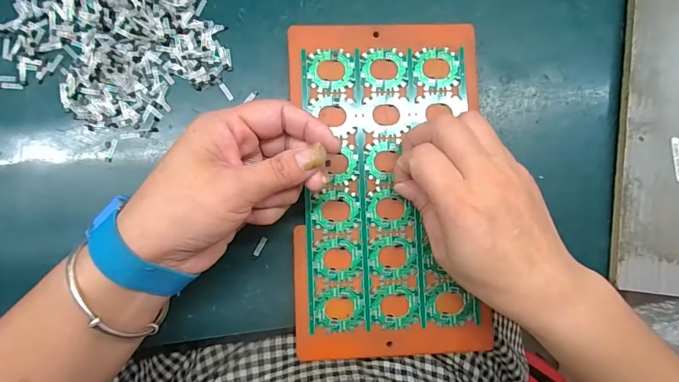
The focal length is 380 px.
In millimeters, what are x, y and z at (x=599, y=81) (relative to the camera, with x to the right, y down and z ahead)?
(205, -86, 301)

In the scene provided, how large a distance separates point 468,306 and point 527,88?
0.572 ft

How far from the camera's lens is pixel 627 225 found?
286 mm

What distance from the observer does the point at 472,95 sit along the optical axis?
0.930 ft

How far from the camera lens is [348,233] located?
27.1 cm

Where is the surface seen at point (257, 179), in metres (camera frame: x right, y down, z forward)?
(-0.044, -0.006, 0.203)

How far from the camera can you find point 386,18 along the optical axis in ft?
0.985

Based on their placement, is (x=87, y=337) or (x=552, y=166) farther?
(x=552, y=166)

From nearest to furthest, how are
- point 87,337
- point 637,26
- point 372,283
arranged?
point 87,337 → point 372,283 → point 637,26

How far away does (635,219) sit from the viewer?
0.942 ft

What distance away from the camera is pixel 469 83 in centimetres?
28.3

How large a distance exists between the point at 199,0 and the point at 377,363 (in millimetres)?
325

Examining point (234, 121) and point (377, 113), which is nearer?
point (234, 121)

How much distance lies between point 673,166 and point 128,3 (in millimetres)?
427

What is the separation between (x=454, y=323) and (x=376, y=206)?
3.90 inches

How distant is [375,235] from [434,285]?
0.054 metres

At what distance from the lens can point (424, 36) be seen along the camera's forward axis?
0.284 meters

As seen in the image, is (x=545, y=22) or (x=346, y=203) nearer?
(x=346, y=203)

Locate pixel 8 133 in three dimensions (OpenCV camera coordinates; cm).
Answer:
(-23.9, -4.1, 27.6)

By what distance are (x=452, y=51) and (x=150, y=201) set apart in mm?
228

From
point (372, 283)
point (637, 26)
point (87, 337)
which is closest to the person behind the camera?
point (87, 337)

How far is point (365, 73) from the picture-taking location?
27.9cm

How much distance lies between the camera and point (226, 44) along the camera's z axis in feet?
0.951
